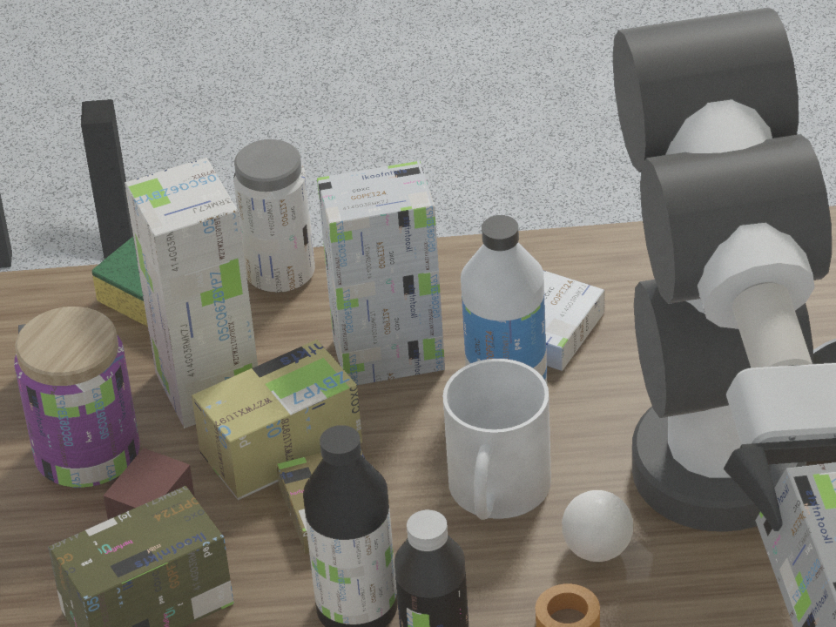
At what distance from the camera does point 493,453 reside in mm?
2172

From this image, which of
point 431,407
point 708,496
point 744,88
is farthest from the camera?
point 431,407

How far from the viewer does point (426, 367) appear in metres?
2.348

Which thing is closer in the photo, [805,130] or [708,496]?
[708,496]

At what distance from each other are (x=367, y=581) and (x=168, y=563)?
0.502 feet

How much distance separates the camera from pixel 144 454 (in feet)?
7.263

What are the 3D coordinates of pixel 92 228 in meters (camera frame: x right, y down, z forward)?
(-0.466, -0.122, 3.919)

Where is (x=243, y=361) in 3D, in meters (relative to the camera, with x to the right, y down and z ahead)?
(-0.147, 0.041, 2.297)

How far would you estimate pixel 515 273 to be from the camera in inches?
87.59

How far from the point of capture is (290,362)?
2.272m

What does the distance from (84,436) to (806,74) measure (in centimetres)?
210.4

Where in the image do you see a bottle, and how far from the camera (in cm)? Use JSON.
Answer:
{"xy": [503, 300], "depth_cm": 222.7}

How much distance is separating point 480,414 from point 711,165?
369 mm

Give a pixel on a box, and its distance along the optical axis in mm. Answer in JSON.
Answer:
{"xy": [144, 568], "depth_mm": 2096}

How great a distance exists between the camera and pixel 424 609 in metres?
2.070

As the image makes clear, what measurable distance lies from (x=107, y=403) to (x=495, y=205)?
5.721ft

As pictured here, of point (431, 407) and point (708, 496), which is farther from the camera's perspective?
point (431, 407)

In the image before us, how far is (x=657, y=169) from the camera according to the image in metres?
1.982

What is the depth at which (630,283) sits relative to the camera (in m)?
2.424
